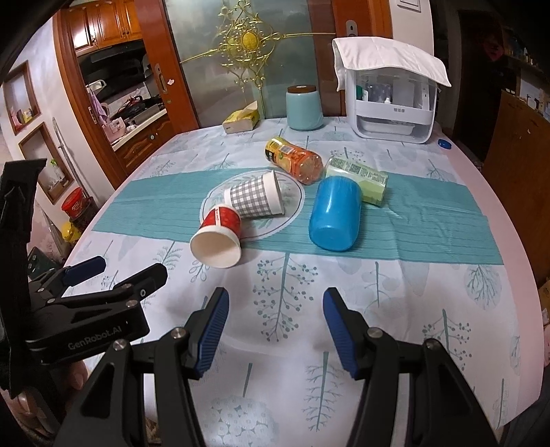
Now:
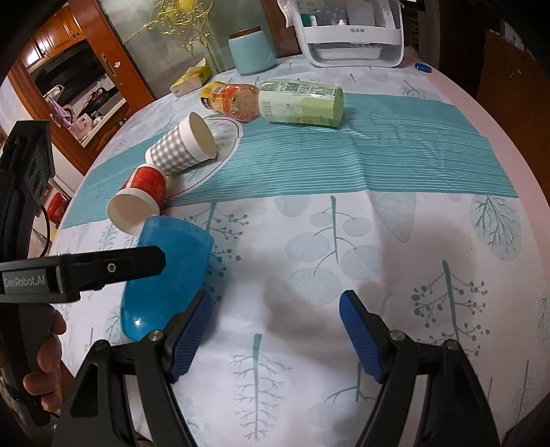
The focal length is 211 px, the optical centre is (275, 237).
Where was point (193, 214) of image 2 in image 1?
[269, 258]
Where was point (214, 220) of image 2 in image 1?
[289, 267]
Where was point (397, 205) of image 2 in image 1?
[417, 271]
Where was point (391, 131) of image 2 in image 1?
[417, 212]
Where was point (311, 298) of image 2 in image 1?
hidden
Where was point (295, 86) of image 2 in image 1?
[357, 168]
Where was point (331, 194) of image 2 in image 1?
[376, 260]
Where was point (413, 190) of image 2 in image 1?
[428, 261]
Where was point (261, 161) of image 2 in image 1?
hidden
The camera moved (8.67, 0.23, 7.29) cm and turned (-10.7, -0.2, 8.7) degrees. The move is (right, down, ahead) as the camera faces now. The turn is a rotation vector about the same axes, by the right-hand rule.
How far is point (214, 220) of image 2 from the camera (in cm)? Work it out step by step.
Match in image 1: (289, 267)
Lens distortion: small
Without the rotation = (289, 267) rotated by (10.7, 0.2, -8.7) degrees = (291, 225)
Parallax in x = 291 - 214 = 77 px
Pixels from centre = 291 - 275 = 16 px
Depth = (focal length * move right - pixels from centre * move ahead) / parallax = (211 * 8.67 - 16 * 7.29) / 77 = (1829.37 - 116.64) / 77 = 1712.73 / 77 = 22.2 cm
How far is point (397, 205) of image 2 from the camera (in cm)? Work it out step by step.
Match in image 1: (417, 271)
Lens distortion: too large to triangulate
Depth by eye ~ 17.3 cm
